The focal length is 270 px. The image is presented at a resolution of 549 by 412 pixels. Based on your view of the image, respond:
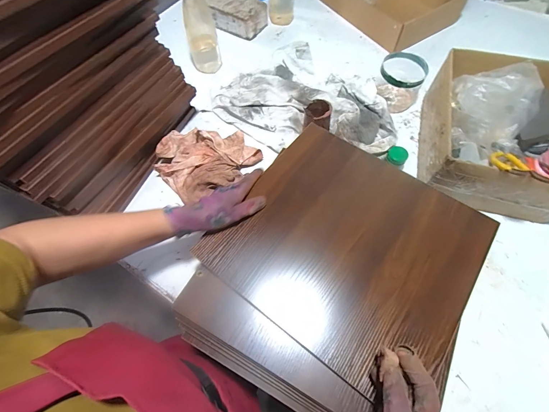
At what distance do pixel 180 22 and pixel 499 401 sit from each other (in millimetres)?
1259

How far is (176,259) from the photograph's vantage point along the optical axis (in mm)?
524

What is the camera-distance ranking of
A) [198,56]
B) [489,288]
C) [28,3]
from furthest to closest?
[198,56] → [489,288] → [28,3]

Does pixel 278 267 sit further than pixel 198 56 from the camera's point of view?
No

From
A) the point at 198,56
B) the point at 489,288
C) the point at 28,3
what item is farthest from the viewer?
the point at 198,56

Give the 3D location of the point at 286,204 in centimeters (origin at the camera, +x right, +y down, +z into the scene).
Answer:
(2.1, -0.3, 47.6)

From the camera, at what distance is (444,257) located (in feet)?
1.354

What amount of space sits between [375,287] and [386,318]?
0.144 feet

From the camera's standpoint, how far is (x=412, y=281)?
0.396 meters

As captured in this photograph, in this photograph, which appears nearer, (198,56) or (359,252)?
(359,252)

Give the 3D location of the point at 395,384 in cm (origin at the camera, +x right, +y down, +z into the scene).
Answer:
(12.9, 19.1, 28.4)

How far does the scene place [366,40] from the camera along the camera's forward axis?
2.746ft

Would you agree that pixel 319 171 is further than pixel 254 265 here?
Yes

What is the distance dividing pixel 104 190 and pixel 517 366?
776 millimetres

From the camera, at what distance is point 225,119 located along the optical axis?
69.9cm

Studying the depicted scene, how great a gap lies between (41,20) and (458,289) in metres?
0.661

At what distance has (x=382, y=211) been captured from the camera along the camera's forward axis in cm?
45.1

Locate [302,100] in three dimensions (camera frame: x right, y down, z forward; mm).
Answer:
(71, -261, 682)

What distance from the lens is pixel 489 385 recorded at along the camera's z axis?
1.343 feet

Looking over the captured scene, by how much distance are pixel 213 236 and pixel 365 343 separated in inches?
10.77

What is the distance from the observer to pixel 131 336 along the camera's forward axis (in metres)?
0.276

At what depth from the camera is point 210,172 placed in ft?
1.799

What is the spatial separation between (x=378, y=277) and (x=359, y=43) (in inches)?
29.10
